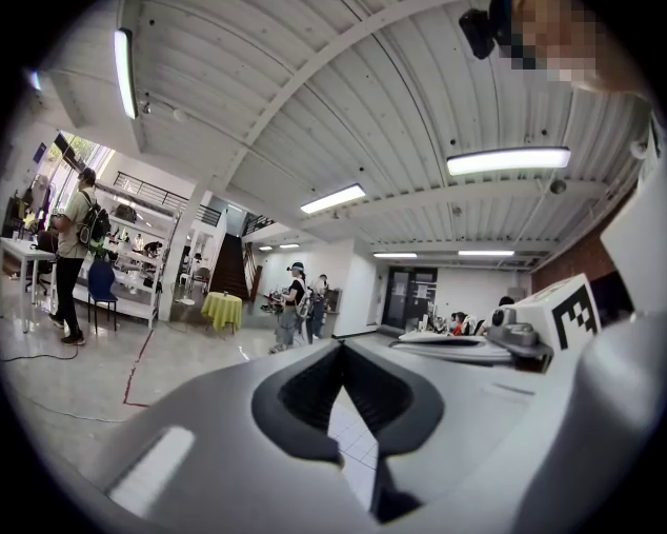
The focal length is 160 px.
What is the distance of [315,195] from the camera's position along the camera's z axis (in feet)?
8.821

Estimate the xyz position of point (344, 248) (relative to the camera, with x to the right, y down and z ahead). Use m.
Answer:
(0.308, -0.531, 4.391)

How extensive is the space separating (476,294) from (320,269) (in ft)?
15.748

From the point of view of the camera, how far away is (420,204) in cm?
203.4

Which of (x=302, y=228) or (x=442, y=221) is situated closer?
(x=442, y=221)

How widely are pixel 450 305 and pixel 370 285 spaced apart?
2.588m

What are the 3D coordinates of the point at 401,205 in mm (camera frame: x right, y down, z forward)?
(1032, -934, 2215)

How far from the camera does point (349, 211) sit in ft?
9.437

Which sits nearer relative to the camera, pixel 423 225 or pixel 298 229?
pixel 423 225

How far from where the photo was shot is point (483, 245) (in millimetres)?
2750

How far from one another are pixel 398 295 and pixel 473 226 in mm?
3291

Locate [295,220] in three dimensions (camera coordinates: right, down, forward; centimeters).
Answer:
(-97.8, -117.9, 388.8)

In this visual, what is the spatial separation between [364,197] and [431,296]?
12.727 feet

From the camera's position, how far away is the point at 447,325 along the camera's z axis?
3.053m

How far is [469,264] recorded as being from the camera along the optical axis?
12.601 feet

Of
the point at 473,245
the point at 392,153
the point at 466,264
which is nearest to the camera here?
the point at 392,153

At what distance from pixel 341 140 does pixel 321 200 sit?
0.847 metres

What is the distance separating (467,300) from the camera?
383.4 cm

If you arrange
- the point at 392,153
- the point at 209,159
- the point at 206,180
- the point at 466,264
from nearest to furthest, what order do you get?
the point at 392,153
the point at 209,159
the point at 206,180
the point at 466,264

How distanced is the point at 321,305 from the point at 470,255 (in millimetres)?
4067

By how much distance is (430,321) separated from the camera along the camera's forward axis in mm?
2842

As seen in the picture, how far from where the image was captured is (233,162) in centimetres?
188.9
